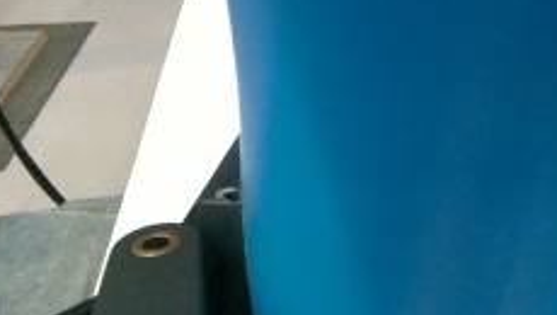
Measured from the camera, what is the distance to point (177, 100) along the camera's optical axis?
326 mm

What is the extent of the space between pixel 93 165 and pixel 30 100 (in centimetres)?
33.9

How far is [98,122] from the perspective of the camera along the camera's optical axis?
1.372 m

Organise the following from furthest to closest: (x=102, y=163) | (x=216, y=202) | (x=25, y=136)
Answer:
(x=25, y=136) > (x=102, y=163) > (x=216, y=202)

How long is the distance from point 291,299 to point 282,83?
3.0 cm

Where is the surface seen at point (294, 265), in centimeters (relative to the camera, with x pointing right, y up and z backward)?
(0.2, -1.3, -6.3)

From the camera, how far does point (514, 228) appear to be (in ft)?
0.158

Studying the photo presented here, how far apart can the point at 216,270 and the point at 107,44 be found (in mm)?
1645

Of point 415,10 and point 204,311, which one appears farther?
point 204,311

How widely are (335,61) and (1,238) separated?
392 millimetres

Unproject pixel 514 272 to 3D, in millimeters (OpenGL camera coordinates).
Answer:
(24, -12, -51)

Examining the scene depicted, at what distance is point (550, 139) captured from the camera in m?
0.042

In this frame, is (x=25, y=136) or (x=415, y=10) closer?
(x=415, y=10)

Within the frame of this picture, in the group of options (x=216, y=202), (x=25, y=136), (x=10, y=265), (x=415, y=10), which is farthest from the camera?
(x=25, y=136)

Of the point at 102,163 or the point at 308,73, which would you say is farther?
the point at 102,163

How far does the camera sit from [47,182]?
650mm

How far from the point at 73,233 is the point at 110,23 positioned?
1.454 meters

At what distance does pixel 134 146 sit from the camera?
4.250 feet

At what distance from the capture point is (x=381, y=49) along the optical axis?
0.136 feet

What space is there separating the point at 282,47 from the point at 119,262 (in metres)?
0.043

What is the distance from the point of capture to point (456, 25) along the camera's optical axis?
3.8 cm

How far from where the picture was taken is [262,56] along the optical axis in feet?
0.163

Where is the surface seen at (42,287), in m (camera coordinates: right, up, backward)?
(-0.143, -0.079, -0.359)
